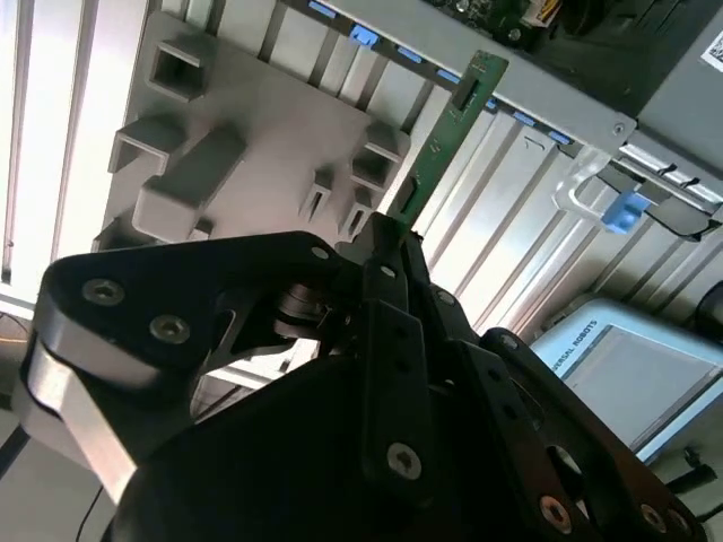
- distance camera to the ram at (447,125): 15.3 centimetres
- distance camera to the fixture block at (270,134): 34.7 centimetres
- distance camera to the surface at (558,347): 42.1 centimetres
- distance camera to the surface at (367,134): 32.9 centimetres
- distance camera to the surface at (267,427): 6.9 centimetres
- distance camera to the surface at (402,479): 6.3 centimetres
